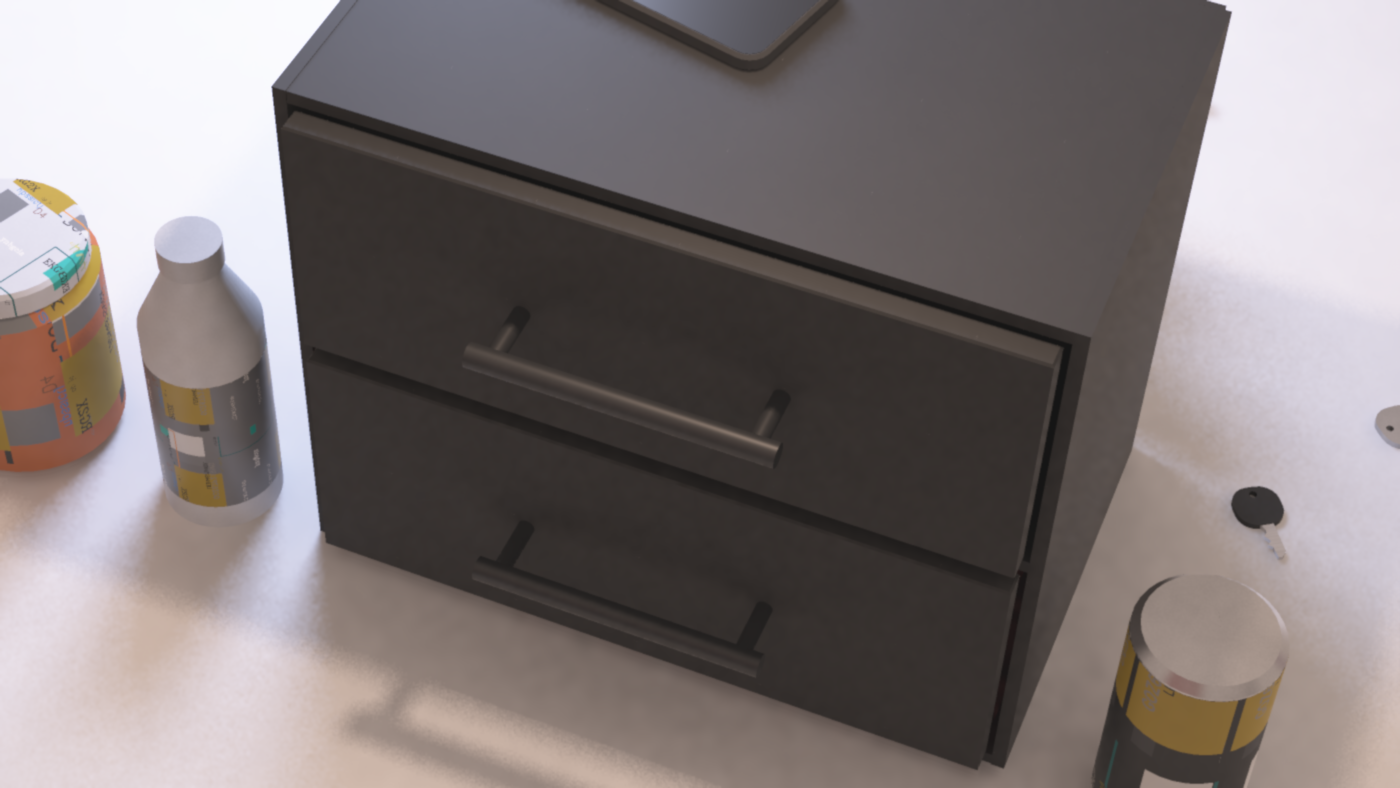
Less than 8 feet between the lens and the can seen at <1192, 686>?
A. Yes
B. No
A
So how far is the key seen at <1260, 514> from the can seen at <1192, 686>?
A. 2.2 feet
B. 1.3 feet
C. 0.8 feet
C
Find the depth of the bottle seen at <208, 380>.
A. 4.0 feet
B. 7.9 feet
A
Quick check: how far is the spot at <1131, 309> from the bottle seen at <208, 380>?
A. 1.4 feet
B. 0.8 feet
A
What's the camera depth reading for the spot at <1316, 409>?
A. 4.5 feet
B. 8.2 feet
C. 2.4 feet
A
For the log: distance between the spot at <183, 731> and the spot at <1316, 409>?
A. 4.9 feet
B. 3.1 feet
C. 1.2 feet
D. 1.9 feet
D
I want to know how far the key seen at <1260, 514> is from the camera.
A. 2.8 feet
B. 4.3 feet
B
